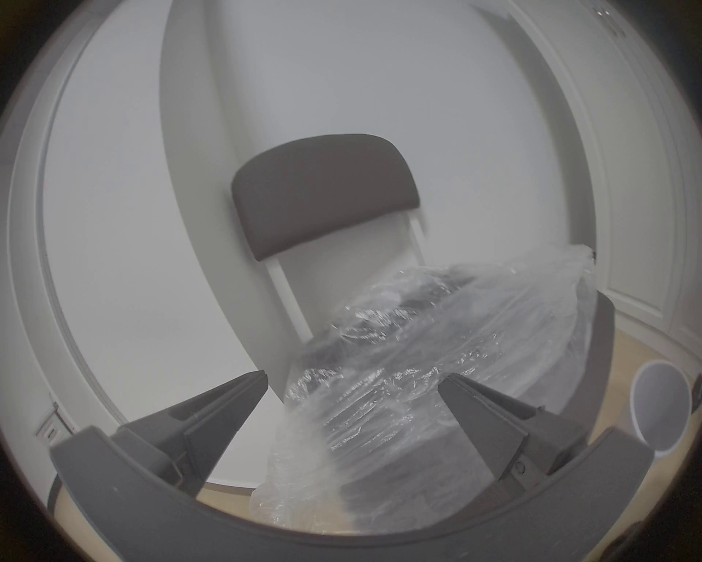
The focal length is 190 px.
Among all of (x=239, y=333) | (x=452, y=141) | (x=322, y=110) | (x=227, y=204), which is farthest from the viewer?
(x=452, y=141)

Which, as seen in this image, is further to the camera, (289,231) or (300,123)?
(300,123)

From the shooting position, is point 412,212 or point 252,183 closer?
point 252,183

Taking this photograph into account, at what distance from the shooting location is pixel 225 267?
0.233 m

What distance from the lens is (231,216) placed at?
0.286 meters

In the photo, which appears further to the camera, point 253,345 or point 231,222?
point 231,222

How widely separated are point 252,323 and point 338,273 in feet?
0.873

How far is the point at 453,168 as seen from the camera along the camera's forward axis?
450mm

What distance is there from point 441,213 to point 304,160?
1.249 ft

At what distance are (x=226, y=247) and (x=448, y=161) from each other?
0.580 metres

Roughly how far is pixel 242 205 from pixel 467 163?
1.970ft

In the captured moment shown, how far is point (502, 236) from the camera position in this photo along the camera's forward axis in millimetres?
522

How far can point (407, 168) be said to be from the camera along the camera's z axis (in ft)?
1.289

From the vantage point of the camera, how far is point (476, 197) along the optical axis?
0.479 meters

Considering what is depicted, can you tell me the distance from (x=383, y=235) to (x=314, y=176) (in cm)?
22.7

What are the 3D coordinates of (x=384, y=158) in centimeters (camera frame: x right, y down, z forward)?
(7.5, -27.2, 36.7)

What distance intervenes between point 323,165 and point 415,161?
27.3 cm

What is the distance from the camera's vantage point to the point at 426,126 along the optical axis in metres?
0.411

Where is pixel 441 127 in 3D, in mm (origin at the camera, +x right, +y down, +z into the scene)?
(259, -441, 415)

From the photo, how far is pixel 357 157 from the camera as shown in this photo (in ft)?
1.131

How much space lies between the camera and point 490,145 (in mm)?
439

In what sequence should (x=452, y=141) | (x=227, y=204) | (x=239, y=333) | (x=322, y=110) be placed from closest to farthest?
(x=239, y=333)
(x=227, y=204)
(x=322, y=110)
(x=452, y=141)

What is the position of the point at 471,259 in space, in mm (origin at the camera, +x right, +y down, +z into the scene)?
(376, -70, 527)
